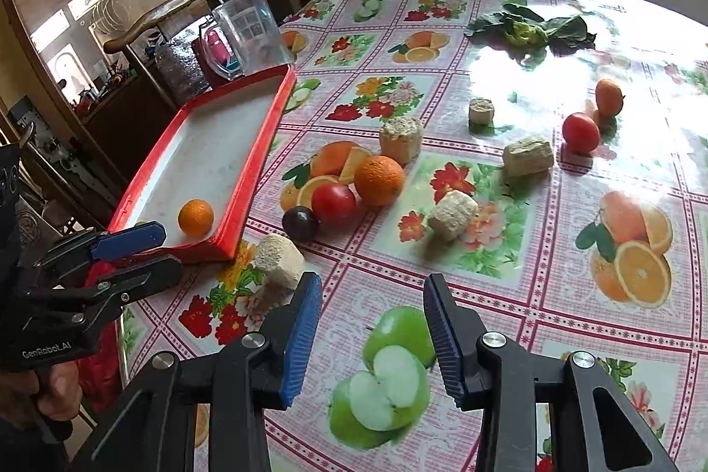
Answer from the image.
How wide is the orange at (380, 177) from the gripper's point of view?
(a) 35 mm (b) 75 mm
a
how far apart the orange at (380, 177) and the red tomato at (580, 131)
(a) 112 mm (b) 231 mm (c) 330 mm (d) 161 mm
d
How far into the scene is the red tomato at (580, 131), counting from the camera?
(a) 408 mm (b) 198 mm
b
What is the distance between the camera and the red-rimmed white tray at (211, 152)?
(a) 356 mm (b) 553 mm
a
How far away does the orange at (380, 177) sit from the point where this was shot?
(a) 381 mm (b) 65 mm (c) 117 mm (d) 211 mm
d
